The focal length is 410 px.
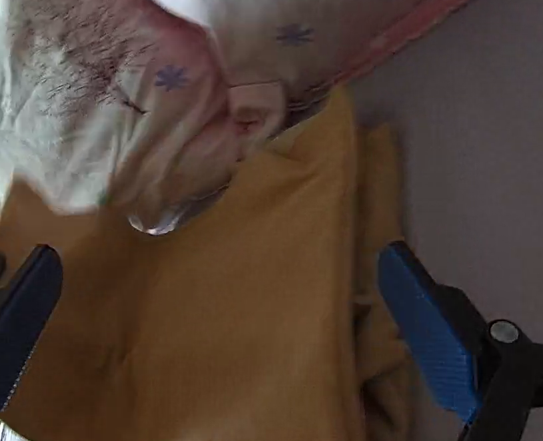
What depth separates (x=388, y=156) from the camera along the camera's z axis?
8.82 inches

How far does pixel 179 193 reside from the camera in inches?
13.91

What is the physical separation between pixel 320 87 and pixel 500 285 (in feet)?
0.627

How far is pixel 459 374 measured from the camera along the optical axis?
7.5 centimetres

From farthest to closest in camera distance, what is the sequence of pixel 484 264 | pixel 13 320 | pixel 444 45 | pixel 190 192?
pixel 190 192, pixel 444 45, pixel 484 264, pixel 13 320

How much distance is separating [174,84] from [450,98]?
0.205 metres

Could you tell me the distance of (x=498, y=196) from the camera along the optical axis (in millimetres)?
167

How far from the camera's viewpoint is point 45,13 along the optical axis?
0.256 meters

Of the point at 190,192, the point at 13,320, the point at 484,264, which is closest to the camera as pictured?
the point at 13,320

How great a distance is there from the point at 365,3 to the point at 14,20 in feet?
0.894

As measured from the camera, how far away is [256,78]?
280 millimetres

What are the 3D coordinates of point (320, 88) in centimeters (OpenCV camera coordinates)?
(3.6, -9.4, 28.4)

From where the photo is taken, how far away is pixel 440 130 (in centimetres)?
20.5

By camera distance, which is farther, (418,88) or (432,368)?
(418,88)

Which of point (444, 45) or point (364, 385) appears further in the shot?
point (444, 45)

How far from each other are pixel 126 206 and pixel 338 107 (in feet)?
0.711

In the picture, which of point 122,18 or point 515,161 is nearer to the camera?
point 515,161

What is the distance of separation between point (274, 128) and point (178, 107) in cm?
7.9

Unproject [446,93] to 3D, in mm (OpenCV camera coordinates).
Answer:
(101, -67, 210)

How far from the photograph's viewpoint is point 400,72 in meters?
0.244

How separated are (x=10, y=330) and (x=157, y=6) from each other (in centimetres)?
27.9

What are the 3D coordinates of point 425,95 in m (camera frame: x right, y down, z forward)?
(0.092, -0.069, 0.221)

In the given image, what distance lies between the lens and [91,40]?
275mm
